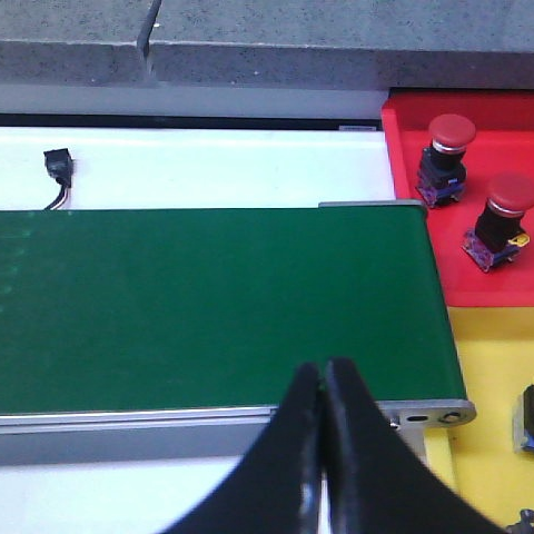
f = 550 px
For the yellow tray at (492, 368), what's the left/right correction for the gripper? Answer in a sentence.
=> Compared with the fingertips, the yellow tray at (492, 368) sits off to the side by 116 millimetres right.
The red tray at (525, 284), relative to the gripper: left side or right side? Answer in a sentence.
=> Horizontally, the red tray at (525, 284) is offset from the gripper to the right.
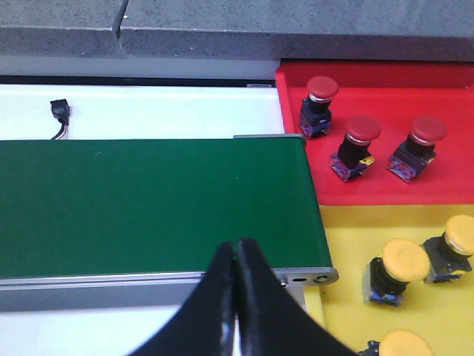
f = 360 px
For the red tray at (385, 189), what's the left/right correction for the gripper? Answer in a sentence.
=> Compared with the fingertips, the red tray at (385, 189) sits off to the side by 174 millimetres right.
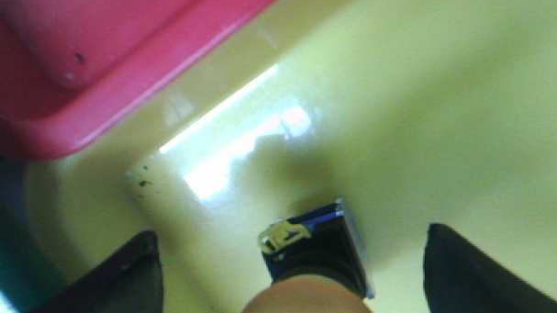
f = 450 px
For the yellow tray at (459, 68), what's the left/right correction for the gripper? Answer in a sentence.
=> Compared with the fingertips, the yellow tray at (459, 68) sits off to the side by 60 millimetres right.
